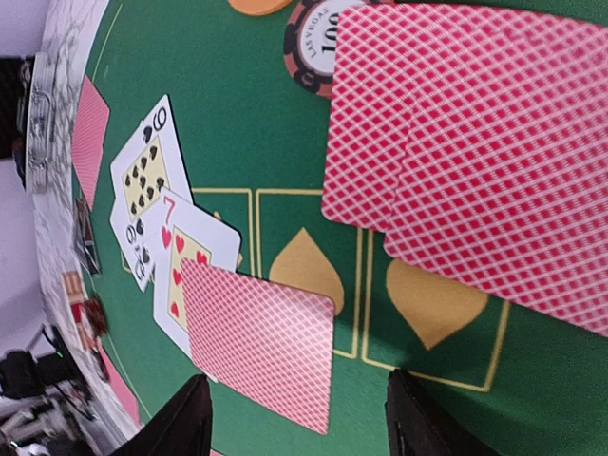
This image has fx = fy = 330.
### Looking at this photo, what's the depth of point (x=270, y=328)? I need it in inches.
5.0 in

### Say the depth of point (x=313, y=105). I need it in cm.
10.1 cm

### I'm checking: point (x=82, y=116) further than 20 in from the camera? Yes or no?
no

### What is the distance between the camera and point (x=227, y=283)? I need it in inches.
5.4 in

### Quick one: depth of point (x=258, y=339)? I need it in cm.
13.1 cm

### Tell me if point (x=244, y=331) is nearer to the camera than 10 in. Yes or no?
yes

